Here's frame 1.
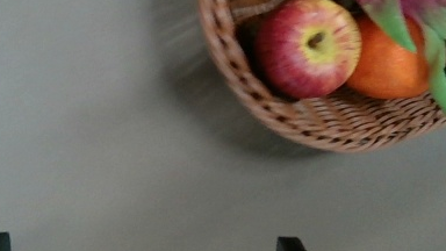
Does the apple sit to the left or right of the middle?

right

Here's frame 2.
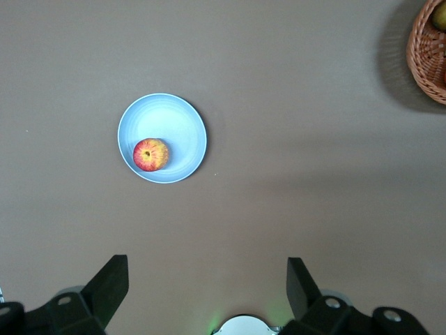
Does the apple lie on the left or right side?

left

